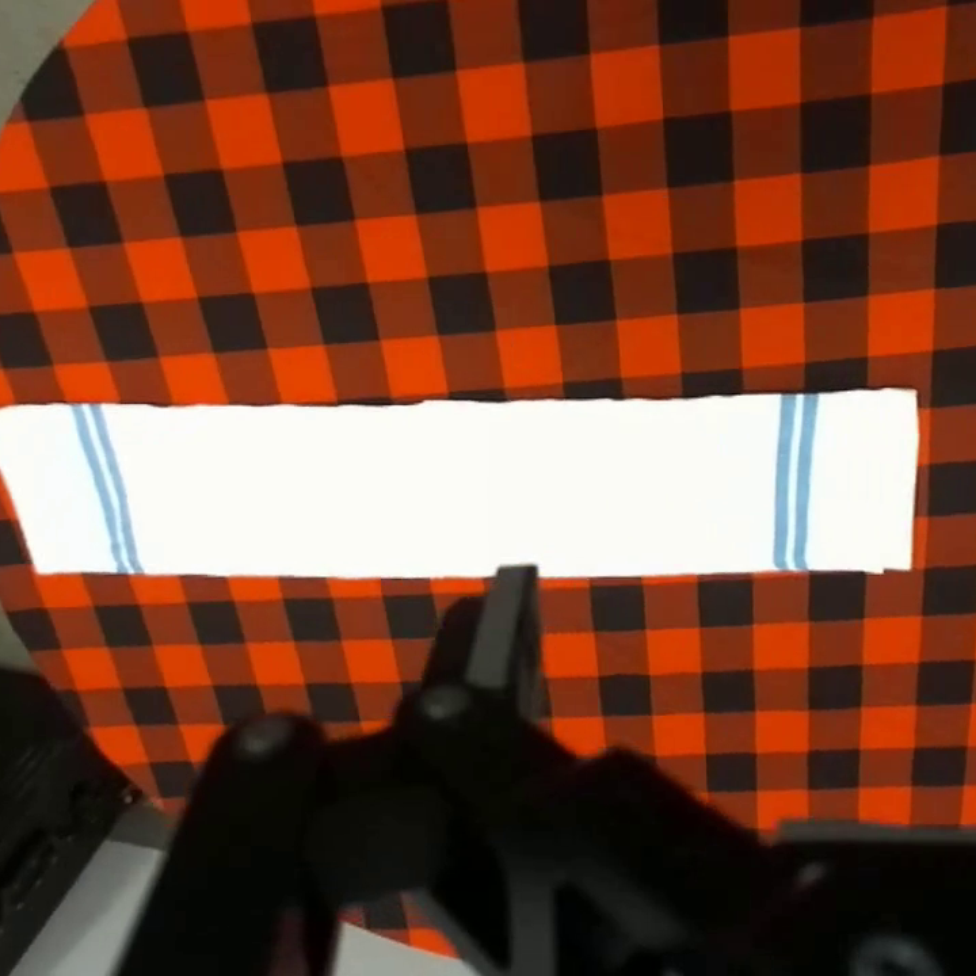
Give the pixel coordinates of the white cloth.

(456, 490)

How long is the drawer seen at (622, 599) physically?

The camera can't see the drawer from here.

